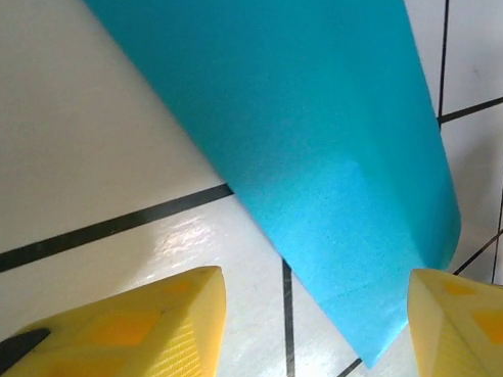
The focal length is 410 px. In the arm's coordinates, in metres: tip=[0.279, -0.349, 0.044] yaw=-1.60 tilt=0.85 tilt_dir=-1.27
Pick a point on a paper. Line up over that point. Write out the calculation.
Paper: pixel (255, 5)
Going straight down, the gripper lands at: (228, 241)
Offset right in the picture ≈ 0.010 m
Offset up in the picture ≈ 0.065 m
Picture right, in the arm's axes = (cos(yaw), sin(yaw)) = (cos(-1.60), sin(-1.60)) = (-0.029, -1.000)
Picture up, in the arm's axes = (-sin(yaw), cos(yaw)) = (1.000, -0.029)
Move = offset right · picture right + offset up · picture up = 0.010 · (-0.029, -1.000) + 0.065 · (1.000, -0.029) = (0.065, -0.012) m
Target = tip + move = (0.279, -0.349) + (0.065, -0.012) = (0.344, -0.361) m
Length of the move = √(0.065² + (-0.012)²) = 0.066 m
Already lined up (within 0.02 m)? 0.066 ≥ 0.02, so no
